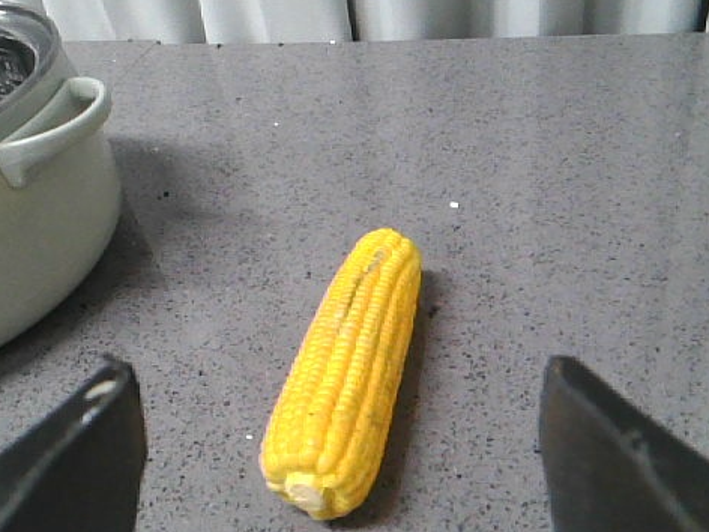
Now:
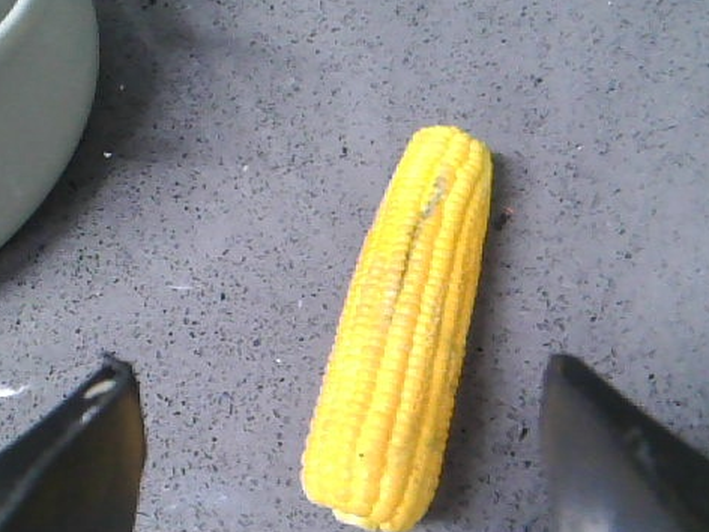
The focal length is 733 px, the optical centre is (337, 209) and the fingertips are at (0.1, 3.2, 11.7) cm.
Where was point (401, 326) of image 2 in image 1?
[346, 333]
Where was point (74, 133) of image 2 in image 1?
[93, 254]
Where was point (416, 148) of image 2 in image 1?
[361, 242]
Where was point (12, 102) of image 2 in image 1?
[58, 203]
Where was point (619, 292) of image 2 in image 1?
[528, 352]
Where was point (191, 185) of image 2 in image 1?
[182, 301]
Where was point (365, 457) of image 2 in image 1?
[315, 415]
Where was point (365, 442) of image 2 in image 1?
[315, 406]
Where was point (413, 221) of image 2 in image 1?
[358, 276]
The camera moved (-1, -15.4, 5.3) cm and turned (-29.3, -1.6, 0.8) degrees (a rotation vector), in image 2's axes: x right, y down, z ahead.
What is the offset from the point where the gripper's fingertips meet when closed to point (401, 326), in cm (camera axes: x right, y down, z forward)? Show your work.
Match in image 1: (346, 333)
Lens distortion: small
Corrected for the turn = (346, 333) rotated by (29.3, 1.6, -0.8) degrees = (367, -54)
Disparity in y = -54 − 326 = -380 px
Pixels from centre = -54 − 209 = -263 px
Depth = (focal length × move down − pixels from centre × move ahead) / disparity = (733 × (-15.4) − (-263) × 5.3) / (-380) = (-11288.2 − (-1393.9)) / (-380) = -9894.3 / (-380) = 26.0 cm
Right of the camera = (x − centre x) × depth / focal length = (401 − 337) × 26.0 / 733 = 2.3 cm
Down from the camera = (y − centre y) × depth / focal length = (326 − 209) × 26.0 / 733 = 4.2 cm
Offset = (right, down, depth) − fingertips = (2.3, 4.2, 26.0) − (0.1, 3.2, 11.7) = (2.2, 1.0, 14.3) cm
Would closing now pinch that exact spot? no
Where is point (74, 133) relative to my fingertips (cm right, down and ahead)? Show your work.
Match in image 1: (93, 254)
Lens distortion: small
Corrected for the turn = (93, 254) rotated by (29.3, 1.6, -0.8) degrees = (89, -140)
Disparity in y = -140 − 133 = -273 px
Pixels from centre = -140 − 209 = -349 px
Depth = (focal length × move down − pixels from centre × move ahead) / disparity = (733 × (-15.4) − (-349) × 5.3) / (-273) = (-11288.2 − (-1849.7)) / (-273) = -9438.5 / (-273) = 34.6 cm
Right of the camera = (x − centre x) × depth / focal length = (74 − 337) × 34.6 / 733 = -12.4 cm
Down from the camera = (y − centre y) × depth / focal length = (133 − 209) × 34.6 / 733 = -3.6 cm
Offset = (right, down, depth) − fingertips = (-12.4, -3.6, 34.6) − (0.1, 3.2, 11.7) = (-12.5, -6.8, 22.9) cm
Would closing now pinch that exact spot? no
